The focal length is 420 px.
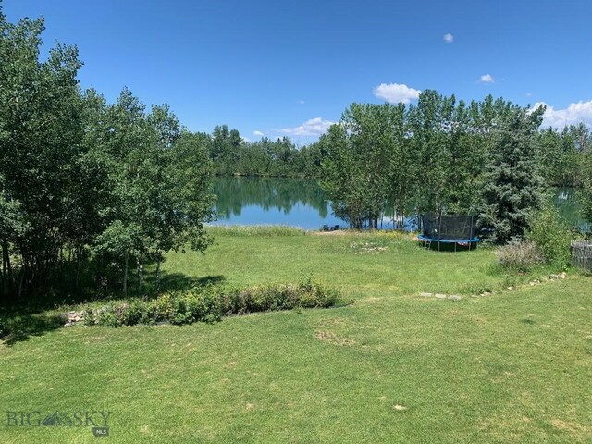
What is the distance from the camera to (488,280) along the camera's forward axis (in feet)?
47.3

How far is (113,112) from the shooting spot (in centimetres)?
1451

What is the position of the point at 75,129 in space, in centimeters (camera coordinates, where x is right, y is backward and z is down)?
(-611, -1162, -257)

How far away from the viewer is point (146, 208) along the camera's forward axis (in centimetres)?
1226

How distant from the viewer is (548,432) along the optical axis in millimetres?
5207

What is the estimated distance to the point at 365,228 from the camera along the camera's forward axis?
1455 inches

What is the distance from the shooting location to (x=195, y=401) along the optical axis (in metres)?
6.13

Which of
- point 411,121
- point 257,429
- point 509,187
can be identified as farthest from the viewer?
point 411,121

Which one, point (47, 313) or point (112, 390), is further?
point (47, 313)

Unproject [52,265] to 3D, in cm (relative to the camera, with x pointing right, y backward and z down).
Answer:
(-789, -1357, 139)

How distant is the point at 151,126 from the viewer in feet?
51.2

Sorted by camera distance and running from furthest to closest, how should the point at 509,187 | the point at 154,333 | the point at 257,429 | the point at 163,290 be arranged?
the point at 509,187 > the point at 163,290 > the point at 154,333 > the point at 257,429

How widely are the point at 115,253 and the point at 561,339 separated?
1185 cm

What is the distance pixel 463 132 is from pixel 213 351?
29293 millimetres

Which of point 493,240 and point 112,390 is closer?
point 112,390

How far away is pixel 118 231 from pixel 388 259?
12.2 metres

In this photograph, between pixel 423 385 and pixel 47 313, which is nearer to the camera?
pixel 423 385

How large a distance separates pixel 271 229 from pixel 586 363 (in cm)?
2426

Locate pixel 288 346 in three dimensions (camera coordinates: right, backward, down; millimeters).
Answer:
(-154, -8227, 2440)

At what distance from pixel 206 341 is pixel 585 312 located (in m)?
8.92

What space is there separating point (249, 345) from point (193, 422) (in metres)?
2.84

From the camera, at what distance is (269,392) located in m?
6.35

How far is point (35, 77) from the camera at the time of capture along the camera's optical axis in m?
9.61
